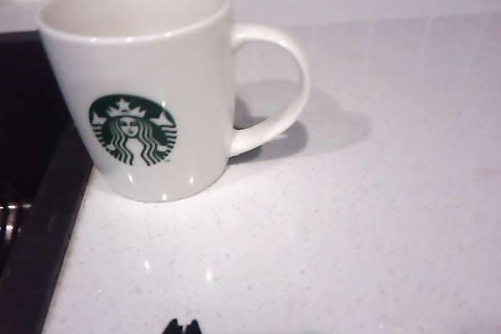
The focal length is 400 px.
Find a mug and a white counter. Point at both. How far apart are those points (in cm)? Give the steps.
Mug: at (147, 86), depth ≈ 16.1 cm
White counter: at (335, 262), depth ≈ 17.8 cm
Difference across the image ≈ 11.0 cm
Depth difference = 17.8 - 16.1 = 1.7 cm
Distance = √(difference across the image² + depth difference²) = √(11.0² + 1.7²) = 11.1 cm
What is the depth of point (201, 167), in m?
0.203
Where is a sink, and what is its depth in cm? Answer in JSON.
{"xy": [23, 262], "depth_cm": 17.8}
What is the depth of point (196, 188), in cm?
21.1
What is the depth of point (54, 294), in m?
0.171
